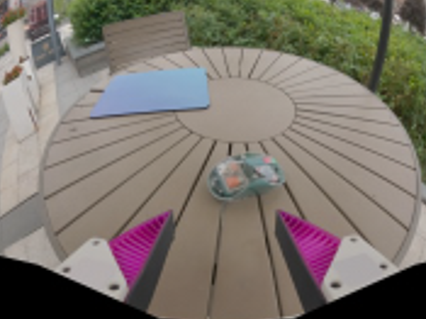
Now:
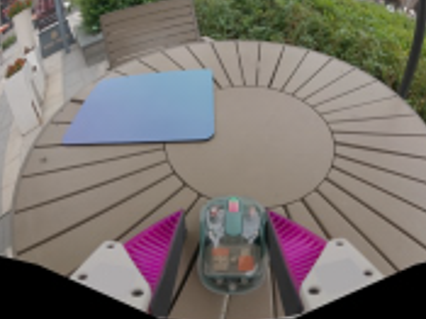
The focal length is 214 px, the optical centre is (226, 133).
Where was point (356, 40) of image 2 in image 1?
[334, 46]
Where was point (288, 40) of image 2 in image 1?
[270, 48]
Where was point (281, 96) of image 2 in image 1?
[258, 83]
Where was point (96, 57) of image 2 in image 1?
[87, 68]
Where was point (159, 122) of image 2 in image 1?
[169, 100]
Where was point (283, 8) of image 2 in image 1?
[266, 20]
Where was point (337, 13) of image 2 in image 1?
[317, 22]
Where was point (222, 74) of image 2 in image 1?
[213, 70]
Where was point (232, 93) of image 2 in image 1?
[220, 82]
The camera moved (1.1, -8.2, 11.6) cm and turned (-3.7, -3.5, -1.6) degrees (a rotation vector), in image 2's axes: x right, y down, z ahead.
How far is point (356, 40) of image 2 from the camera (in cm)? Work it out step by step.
Same point in image 1: (334, 46)
Lens distortion: too large to triangulate
Depth ≈ 128.0 cm
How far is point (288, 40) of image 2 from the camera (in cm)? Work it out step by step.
Same point in image 1: (270, 48)
Lens distortion: too large to triangulate
Depth ≈ 180.4 cm
